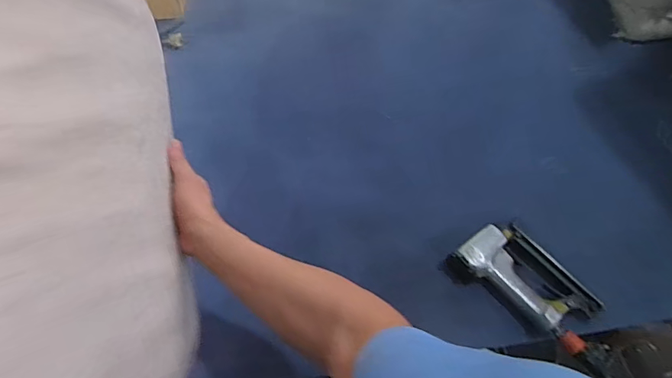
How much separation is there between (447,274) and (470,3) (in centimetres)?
62.0

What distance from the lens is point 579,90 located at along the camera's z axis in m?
0.948

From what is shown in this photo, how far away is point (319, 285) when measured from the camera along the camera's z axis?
49.1cm

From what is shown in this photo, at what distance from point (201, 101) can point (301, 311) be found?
0.565 m

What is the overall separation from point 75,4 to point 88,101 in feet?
0.236

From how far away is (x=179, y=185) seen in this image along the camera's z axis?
568 millimetres

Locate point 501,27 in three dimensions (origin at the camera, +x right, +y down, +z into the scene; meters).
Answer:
(0.340, -0.335, 1.009)

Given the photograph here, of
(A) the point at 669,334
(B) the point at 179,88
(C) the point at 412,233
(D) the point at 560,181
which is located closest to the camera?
(C) the point at 412,233

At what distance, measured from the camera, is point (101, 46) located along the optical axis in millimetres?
384

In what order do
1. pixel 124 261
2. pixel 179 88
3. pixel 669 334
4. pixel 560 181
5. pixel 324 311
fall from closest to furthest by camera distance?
pixel 124 261, pixel 324 311, pixel 179 88, pixel 560 181, pixel 669 334

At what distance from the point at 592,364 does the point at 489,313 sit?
14.5 cm

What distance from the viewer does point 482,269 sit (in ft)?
2.355

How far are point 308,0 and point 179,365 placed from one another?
0.813 m

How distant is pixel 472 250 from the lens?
71.8 cm

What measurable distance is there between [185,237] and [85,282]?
10.21 inches

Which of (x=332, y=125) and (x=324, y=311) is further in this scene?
(x=332, y=125)

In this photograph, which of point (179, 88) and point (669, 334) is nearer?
point (179, 88)

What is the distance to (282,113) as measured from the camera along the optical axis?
86.7 cm

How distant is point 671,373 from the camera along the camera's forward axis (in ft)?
4.445

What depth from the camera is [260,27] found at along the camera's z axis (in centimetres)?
95.6

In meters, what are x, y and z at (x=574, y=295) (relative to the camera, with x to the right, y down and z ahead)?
(0.350, 0.158, 0.710)

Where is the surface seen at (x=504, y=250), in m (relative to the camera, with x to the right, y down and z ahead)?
(0.260, 0.097, 0.743)

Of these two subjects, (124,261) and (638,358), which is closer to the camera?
(124,261)
